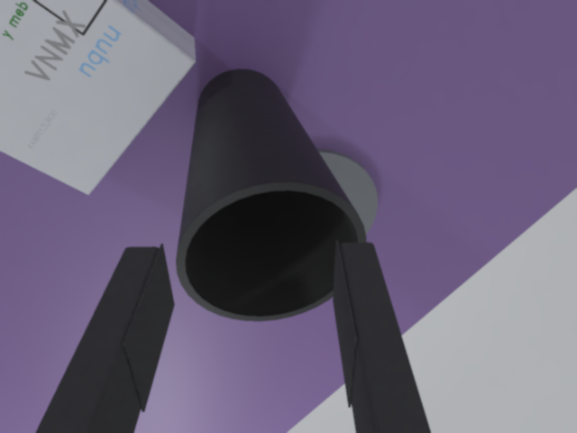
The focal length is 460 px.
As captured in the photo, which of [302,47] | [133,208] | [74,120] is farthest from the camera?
[133,208]

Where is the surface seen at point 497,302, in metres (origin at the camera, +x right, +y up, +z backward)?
(0.779, -0.321, -1.704)

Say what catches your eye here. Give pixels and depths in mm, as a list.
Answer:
- box [84, 80]: 186 mm
- cup [265, 231]: 207 mm

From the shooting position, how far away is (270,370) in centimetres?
40.4

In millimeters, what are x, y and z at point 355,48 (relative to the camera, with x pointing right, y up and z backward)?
(34, 85, -230)

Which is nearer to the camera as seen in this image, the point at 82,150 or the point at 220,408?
the point at 82,150

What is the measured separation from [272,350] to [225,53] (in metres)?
0.253

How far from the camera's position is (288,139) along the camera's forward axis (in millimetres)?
164

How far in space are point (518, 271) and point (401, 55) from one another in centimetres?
158.1

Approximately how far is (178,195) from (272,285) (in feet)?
0.356

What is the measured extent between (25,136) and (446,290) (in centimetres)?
31.6

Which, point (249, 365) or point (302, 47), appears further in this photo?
point (249, 365)

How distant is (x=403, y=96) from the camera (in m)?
0.253

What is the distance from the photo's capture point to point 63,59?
0.588ft

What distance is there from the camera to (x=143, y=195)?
0.865 ft

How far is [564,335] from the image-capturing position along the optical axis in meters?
1.956

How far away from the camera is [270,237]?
20.4 centimetres

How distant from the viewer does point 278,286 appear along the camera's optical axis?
0.185 meters
